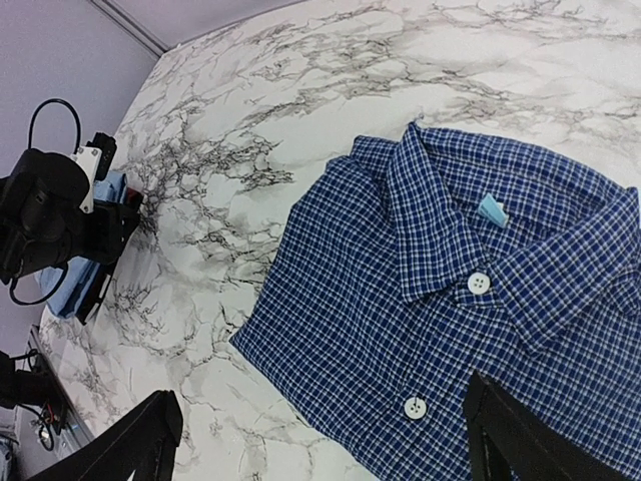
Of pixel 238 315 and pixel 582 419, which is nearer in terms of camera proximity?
pixel 582 419

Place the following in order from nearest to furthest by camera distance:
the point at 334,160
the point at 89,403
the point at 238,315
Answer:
the point at 334,160, the point at 238,315, the point at 89,403

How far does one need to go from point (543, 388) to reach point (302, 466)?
174 mm

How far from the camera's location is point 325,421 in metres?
0.193

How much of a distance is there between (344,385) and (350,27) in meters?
0.389

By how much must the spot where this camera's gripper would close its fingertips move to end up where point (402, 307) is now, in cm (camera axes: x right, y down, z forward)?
(5.1, -1.2, 9.9)

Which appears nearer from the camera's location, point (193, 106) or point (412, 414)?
point (412, 414)

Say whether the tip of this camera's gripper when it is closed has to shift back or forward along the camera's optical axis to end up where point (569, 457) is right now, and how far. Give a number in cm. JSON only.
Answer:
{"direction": "back", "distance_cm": 4.8}

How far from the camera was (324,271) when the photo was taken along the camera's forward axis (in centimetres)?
23.0

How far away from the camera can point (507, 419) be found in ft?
0.216

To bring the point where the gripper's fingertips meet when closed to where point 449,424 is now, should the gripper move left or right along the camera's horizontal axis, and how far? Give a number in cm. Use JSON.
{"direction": "right", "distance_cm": 7.1}

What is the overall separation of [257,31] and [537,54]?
1.369 ft

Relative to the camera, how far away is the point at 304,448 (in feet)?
0.725

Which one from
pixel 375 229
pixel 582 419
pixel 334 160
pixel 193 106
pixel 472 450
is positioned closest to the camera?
pixel 472 450

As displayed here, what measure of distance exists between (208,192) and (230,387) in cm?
21.4

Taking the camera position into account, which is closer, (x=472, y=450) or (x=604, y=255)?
(x=472, y=450)

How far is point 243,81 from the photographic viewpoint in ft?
1.431

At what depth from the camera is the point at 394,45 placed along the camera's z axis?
0.321 meters

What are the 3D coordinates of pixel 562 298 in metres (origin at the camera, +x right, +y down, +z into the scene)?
(0.127, 0.030, 0.141)

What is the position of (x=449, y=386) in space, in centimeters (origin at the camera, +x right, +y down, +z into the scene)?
(7.2, 7.8, 16.0)

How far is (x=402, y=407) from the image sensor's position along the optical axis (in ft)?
0.573

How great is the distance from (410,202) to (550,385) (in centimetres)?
14.0

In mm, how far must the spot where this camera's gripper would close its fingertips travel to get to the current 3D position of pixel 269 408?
177

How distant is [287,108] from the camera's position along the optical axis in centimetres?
36.4

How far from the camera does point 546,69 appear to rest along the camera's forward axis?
225 mm

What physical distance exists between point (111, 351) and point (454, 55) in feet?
1.705

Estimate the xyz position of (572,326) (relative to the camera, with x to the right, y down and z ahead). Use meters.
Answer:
(0.137, 0.046, 0.142)
